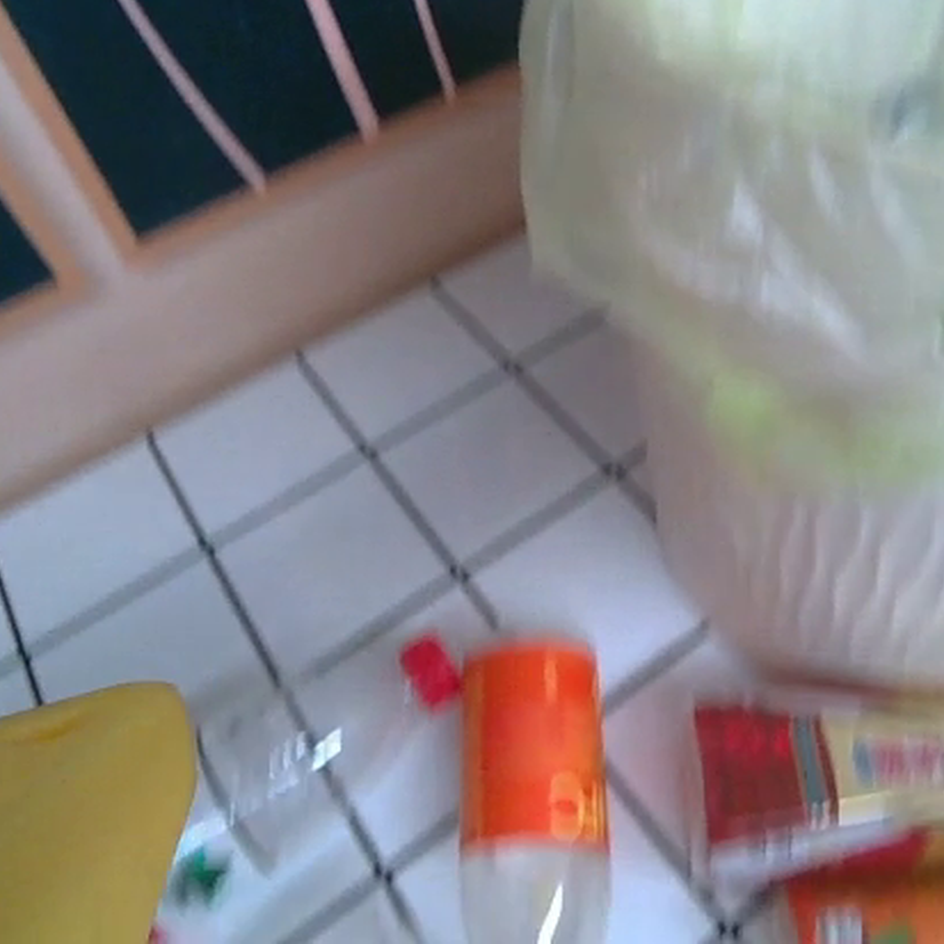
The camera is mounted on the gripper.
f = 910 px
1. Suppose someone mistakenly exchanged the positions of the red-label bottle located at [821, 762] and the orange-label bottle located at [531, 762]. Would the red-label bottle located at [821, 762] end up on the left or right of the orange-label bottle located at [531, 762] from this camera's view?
left
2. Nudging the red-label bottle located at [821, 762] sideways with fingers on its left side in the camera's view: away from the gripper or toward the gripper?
away from the gripper
